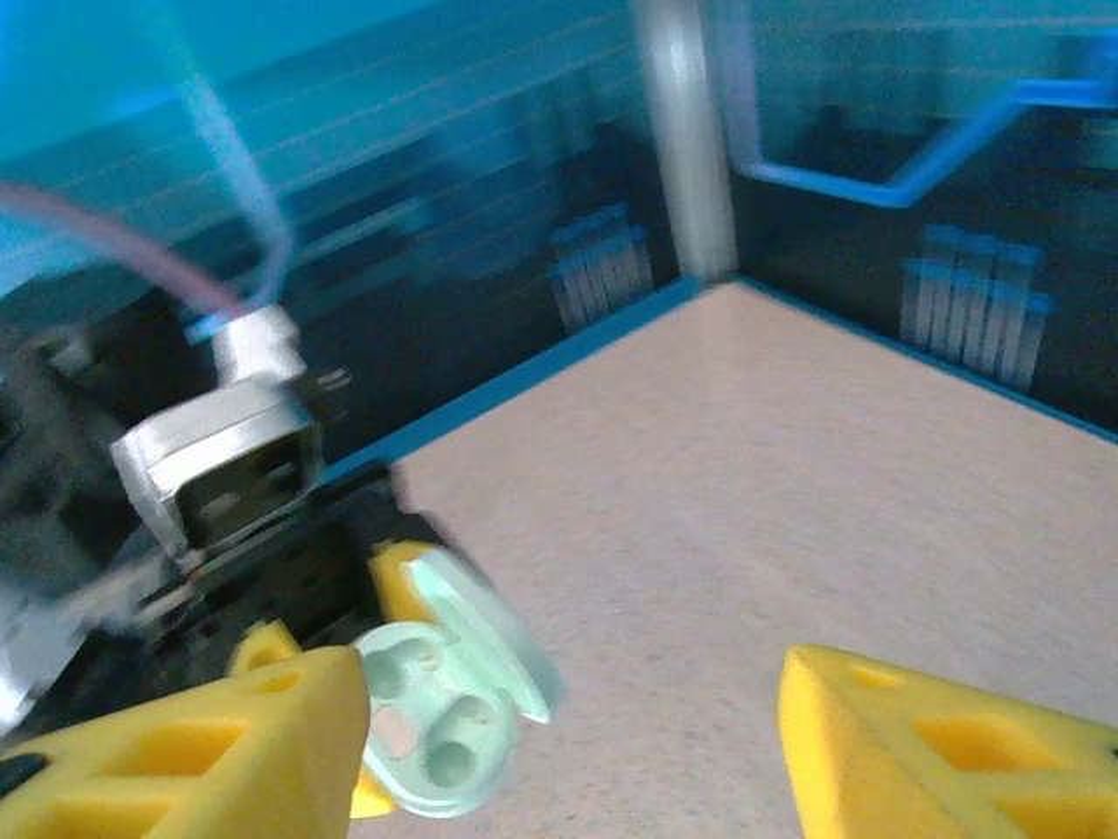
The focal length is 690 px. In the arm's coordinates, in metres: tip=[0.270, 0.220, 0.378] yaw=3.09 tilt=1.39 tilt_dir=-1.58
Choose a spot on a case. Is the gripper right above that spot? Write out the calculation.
Case: pixel (439, 708)
Where the gripper would land: below the picture
Error right in the picture ≈ -0.059 m
Error up in the picture ≈ 0.054 m
Picture right, in the arm's axes = (cos(yaw), sin(yaw)) = (cos(3.09), sin(3.09)) = (-0.999, 0.052)
Picture up, in the arm's axes = (-sin(yaw), cos(yaw)) = (-0.052, -0.999)
Move = error right × picture right + error up × picture up = -0.059 × (-0.999, 0.052) + 0.054 × (-0.052, -0.999) = (0.056, -0.057) m
Goal = tip + move = (0.270, 0.220) + (0.056, -0.057) = (0.326, 0.163) m
Length of the move = √(0.056² + (-0.057)²) = 0.080 m
Lined up (within 0.02 m)? 0.080 ≥ 0.02, so no
